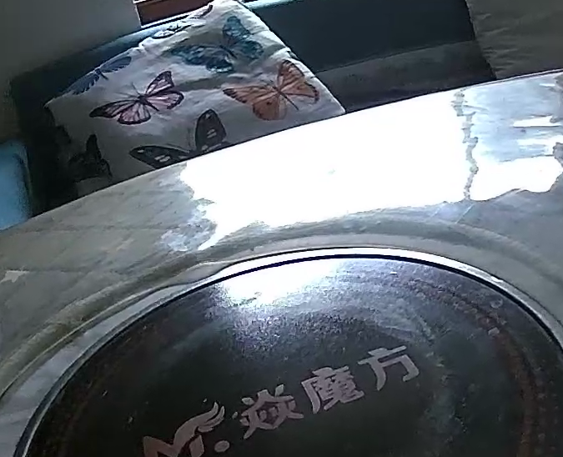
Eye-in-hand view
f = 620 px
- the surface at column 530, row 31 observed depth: 178.6 centimeters
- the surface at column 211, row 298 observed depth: 31.7 centimeters
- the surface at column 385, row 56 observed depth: 185.1 centimeters
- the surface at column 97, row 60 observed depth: 167.9 centimeters
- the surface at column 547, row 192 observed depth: 34.7 centimeters
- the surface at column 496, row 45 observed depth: 182.0 centimeters
